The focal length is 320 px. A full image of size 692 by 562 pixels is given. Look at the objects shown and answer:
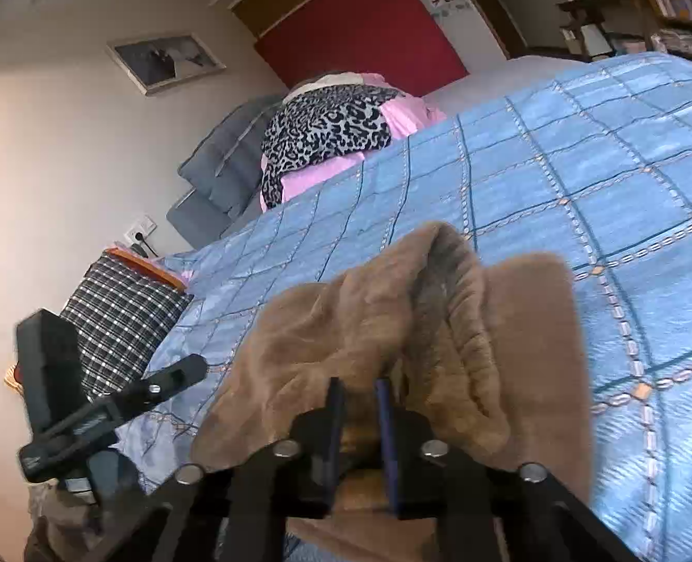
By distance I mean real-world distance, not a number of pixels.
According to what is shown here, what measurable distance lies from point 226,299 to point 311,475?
68.2 cm

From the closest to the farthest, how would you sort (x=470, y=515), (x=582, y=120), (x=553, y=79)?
(x=470, y=515) < (x=582, y=120) < (x=553, y=79)

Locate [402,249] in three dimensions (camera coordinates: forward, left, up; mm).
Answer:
(205, -37, 21)

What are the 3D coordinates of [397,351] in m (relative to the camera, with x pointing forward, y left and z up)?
(0.153, -0.026, -0.035)

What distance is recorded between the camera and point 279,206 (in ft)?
3.013

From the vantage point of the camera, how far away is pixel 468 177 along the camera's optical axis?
1.538ft

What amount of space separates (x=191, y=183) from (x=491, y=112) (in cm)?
138.7

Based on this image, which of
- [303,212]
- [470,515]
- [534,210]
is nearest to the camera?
[470,515]

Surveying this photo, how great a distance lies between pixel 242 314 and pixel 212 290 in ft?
0.847

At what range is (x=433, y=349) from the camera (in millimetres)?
164

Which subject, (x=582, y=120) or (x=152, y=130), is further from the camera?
(x=152, y=130)

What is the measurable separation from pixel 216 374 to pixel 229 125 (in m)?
1.729

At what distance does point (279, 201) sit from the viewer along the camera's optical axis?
1437 millimetres

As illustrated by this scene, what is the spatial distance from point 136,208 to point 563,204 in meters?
1.655

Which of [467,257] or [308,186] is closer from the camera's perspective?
[467,257]

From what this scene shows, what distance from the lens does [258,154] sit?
1.834m

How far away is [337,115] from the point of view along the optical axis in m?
1.083

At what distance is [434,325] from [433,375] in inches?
1.28

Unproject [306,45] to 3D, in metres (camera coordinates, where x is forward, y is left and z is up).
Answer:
(2.867, 0.467, 2.684)

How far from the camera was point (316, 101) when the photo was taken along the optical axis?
129.2 cm

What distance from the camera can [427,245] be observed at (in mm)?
196

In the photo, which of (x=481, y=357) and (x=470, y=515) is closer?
(x=470, y=515)

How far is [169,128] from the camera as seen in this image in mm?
1612
